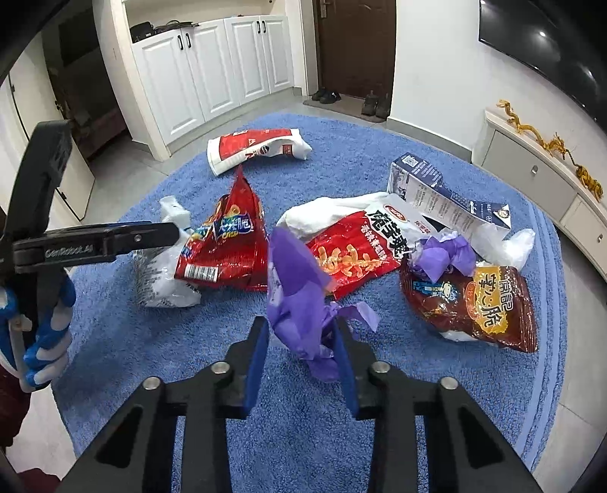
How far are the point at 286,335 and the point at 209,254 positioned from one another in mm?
85

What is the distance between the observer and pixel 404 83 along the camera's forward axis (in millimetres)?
982

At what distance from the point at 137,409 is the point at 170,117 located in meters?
1.682

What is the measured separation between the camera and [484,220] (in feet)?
0.483

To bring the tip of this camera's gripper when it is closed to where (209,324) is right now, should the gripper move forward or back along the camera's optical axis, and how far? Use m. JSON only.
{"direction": "forward", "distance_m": 0.038}

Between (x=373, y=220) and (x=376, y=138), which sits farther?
(x=376, y=138)

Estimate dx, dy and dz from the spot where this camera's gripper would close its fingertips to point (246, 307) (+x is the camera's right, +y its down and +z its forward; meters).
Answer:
(-0.042, -0.003, 0.044)

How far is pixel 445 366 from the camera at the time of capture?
13.2 cm

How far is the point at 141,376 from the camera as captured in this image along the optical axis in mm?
142

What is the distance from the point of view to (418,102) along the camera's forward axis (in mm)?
1021

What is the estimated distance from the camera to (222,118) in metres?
1.470

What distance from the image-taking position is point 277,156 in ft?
0.956

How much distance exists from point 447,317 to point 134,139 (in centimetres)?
235.4

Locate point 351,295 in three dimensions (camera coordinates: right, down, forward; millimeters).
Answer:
(39, 24, 172)

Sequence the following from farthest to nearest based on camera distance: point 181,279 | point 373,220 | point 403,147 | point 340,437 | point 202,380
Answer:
1. point 403,147
2. point 373,220
3. point 181,279
4. point 340,437
5. point 202,380

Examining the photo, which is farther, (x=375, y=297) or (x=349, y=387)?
(x=375, y=297)

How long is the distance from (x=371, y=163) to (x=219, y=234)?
215mm

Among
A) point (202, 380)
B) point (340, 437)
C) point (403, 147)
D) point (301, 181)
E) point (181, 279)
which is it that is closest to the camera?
point (202, 380)

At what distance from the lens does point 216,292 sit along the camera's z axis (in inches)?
7.19

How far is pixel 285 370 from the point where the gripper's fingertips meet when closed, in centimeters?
3.9

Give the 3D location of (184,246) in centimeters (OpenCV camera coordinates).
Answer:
(-8.5, -1.3, 15.9)

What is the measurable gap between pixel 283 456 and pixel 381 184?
0.270 metres

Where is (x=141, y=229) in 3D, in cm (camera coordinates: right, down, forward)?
(-10.8, -2.3, 13.3)

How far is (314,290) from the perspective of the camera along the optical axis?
10.3 centimetres

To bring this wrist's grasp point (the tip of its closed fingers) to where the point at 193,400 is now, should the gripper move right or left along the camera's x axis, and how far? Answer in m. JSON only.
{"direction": "left", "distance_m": 0.034}

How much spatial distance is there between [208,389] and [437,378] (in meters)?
0.146

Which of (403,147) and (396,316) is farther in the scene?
(403,147)
